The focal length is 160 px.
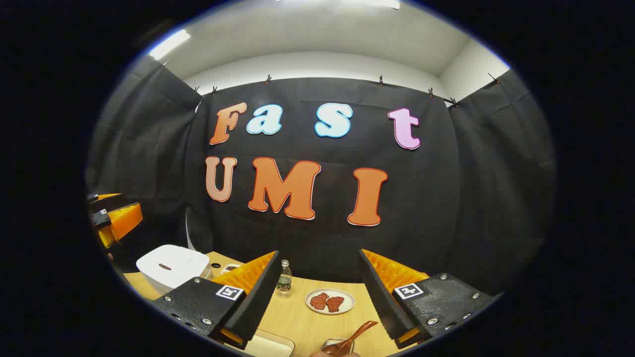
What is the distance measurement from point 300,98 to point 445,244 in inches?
47.38

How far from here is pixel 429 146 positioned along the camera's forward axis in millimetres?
662

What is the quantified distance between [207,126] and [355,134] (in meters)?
0.94

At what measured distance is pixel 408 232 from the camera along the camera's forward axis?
25.20 inches

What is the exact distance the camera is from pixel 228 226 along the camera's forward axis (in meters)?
0.76

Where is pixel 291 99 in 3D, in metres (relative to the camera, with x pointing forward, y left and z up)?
(0.761, 0.149, 0.518)

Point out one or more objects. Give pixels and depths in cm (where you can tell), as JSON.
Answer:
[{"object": "small bottle", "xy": [284, 278], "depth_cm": 45.9}, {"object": "brown spoon", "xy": [353, 336]}, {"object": "rice cooker", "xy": [171, 265]}, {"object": "pale container", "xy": [268, 346]}]

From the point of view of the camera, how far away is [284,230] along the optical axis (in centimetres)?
71.3

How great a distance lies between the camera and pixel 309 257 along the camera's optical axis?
689 millimetres

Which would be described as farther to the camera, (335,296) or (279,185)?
(279,185)

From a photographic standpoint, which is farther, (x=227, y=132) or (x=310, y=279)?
(x=227, y=132)

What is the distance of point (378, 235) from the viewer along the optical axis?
25.99 inches

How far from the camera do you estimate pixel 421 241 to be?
62.4cm

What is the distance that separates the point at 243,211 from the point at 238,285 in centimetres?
75.9

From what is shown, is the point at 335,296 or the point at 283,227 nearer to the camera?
the point at 335,296

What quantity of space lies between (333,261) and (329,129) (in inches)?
28.29

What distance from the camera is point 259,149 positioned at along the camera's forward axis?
75.7 centimetres

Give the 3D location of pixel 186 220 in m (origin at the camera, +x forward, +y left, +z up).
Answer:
(0.765, 0.886, -0.296)
